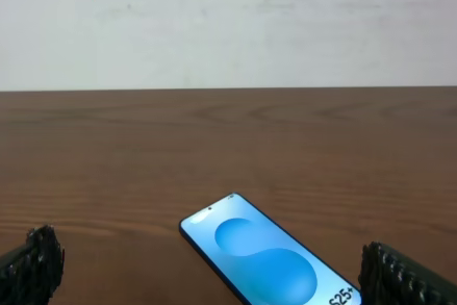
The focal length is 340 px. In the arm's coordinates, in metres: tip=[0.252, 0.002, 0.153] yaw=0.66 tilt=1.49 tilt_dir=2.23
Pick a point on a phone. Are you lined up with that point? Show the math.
Phone: at (271, 271)
Where the gripper would land if lowered straight down: below the picture
Error right in the picture ≈ 0.047 m
Error up in the picture ≈ 0.116 m
Picture right, in the arm's axes = (cos(yaw), sin(yaw)) = (cos(0.66), sin(0.66)) = (0.790, 0.613)
Picture up, in the arm's axes = (-sin(yaw), cos(yaw)) = (-0.613, 0.790)
Move = error right * picture right + error up * picture up = 0.047 * (0.790, 0.613) + 0.116 * (-0.613, 0.790) = (-0.034, 0.120) m
New position = tip + move = (0.252, 0.002) + (-0.034, 0.120) = (0.218, 0.122) m
Length of the move = sqrt((-0.034)^2 + 0.120^2) = 0.125 m
Lined up (within 0.02 m)? 0.125 >= 0.02, so no
